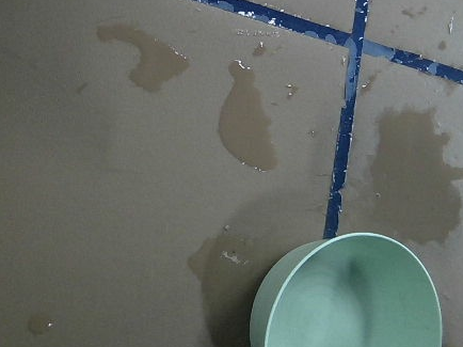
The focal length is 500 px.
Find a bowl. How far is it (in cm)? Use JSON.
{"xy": [347, 310], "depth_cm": 31.8}
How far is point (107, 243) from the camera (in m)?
0.270
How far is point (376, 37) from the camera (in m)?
0.345
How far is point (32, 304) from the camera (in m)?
0.254
